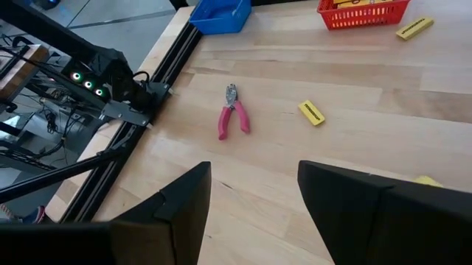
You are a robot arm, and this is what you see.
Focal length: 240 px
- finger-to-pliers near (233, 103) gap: 40cm.
